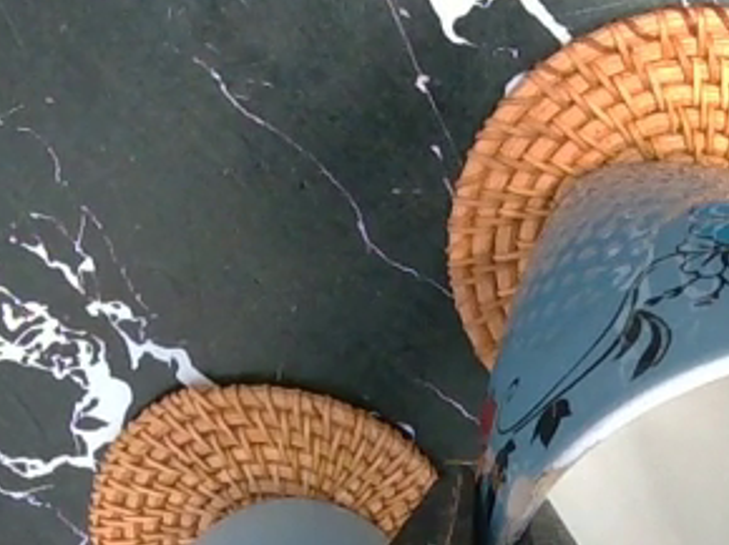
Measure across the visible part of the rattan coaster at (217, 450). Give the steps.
Physical size ~ 8.6 cm
Opposite edges: (91, 515), (399, 433)
Size in the image = sqrt((399 - 91)**2 + (515 - 433)**2) = 319 px
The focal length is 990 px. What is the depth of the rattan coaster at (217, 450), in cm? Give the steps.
Depth = focal length * physical size / size in the image = 990 * 8.6 / 319 = 26.7 cm
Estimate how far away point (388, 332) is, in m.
0.24
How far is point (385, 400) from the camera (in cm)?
24.7
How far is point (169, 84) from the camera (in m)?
0.21
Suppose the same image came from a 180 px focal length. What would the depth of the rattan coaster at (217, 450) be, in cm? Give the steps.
Depth = focal length * physical size / size in the image = 180 * 8.6 / 319 = 4.9 cm
